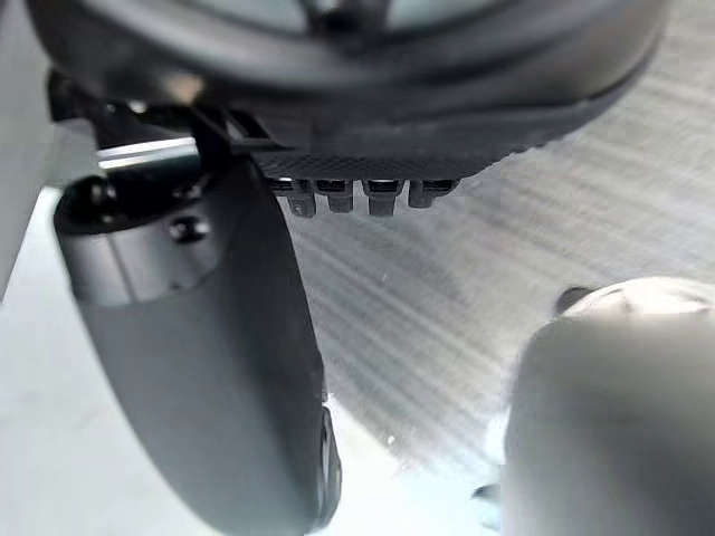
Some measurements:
(1) depth of pixel (411,472)
(in cm)
Solution: 61 cm from the camera.
(2) Looking at this photo, is pixel (364,418) or pixel (472,480) farther from where the picture was taken?
Solution: It would be pixel (364,418).
(3) Of the two, pixel (382,491) and pixel (297,40), which is closest to the camera?
Solution: Looks like pixel (297,40).
(4) How far is pixel (371,242) from me, looking through this camera? (in cm)
Solution: Pixel (371,242) sits about 68 cm away.
(5) How far apart, point to point, are pixel (389,28) and pixel (411,472)? (in cm)
Solution: 70 cm or so.
